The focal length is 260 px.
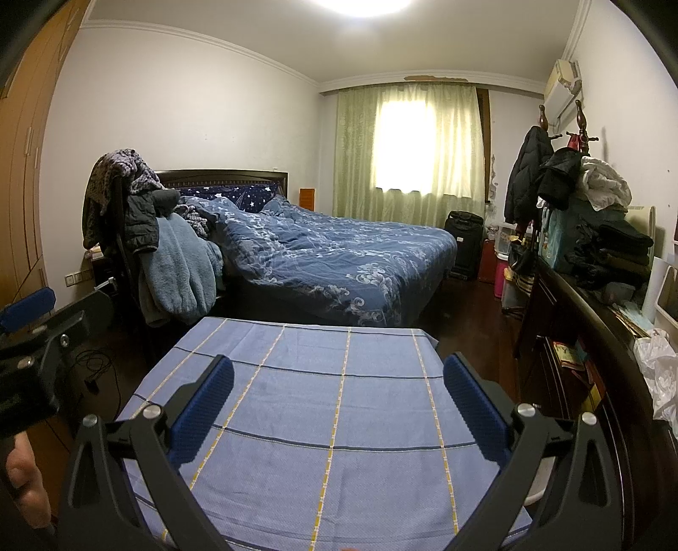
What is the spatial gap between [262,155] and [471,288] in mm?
2750

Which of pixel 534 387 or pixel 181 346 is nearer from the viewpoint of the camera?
pixel 181 346

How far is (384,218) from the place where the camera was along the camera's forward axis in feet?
10.96

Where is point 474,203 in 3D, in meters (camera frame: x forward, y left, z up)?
(2.695, -1.580, 0.920)

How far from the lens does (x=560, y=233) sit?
0.79 meters

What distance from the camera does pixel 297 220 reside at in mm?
2438

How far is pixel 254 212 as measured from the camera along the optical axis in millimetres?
2267

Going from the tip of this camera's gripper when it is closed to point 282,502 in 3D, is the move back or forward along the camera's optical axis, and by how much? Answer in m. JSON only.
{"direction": "forward", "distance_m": 0.080}

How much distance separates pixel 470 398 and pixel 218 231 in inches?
40.84

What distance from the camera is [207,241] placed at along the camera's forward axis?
896mm

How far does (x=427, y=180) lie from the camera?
2920mm

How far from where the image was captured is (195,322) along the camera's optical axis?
80.5cm

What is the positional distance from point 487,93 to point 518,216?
83.83 inches

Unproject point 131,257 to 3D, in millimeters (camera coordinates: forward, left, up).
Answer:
(619, 651, 75)

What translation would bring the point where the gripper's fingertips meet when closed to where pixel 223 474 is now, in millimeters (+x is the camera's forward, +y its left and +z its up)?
(102, 146, -201)

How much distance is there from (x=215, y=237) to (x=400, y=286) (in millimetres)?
726

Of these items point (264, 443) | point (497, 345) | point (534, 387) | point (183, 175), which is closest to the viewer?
point (264, 443)

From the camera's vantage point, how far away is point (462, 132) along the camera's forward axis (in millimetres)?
2507

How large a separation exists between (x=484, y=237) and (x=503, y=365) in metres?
1.85

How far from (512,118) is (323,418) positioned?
350.2 centimetres

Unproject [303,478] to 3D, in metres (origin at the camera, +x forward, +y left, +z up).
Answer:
(0.246, 0.044, -0.237)

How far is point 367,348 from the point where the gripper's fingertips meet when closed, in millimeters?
434

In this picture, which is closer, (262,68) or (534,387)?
(534,387)

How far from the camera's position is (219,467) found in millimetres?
239

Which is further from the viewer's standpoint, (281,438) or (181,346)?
(181,346)

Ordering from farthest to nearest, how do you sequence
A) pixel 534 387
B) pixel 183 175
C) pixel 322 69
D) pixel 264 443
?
1. pixel 322 69
2. pixel 183 175
3. pixel 534 387
4. pixel 264 443

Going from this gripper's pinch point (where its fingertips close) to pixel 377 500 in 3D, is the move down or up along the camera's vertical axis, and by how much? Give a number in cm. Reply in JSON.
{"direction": "down", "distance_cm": 21.4}
